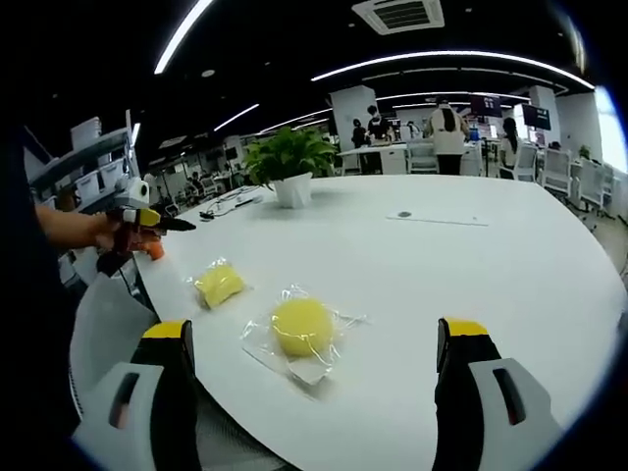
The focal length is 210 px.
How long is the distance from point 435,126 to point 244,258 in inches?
102.39

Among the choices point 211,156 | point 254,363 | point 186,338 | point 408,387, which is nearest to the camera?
point 186,338

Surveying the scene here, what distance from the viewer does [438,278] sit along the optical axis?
0.979 feet

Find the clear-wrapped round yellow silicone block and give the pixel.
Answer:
(302, 326)

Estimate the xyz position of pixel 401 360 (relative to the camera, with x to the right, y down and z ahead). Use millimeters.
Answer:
(101, 150, 192)

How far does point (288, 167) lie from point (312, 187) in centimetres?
39.0

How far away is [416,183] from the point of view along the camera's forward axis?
0.821 metres

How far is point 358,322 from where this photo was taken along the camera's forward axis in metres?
0.265

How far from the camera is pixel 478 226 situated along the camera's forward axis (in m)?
0.401

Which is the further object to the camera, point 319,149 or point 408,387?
point 319,149

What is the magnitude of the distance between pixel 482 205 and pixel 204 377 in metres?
0.794

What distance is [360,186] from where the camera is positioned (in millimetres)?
935

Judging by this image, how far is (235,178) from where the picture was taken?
522.1cm

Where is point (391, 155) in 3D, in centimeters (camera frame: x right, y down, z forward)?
(114.6, -115.7, 284.1)

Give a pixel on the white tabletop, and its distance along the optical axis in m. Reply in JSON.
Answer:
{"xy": [471, 275], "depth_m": 0.275}

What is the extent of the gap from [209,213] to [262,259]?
0.822 m

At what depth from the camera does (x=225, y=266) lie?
40.4cm

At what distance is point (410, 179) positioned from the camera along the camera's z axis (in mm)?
917
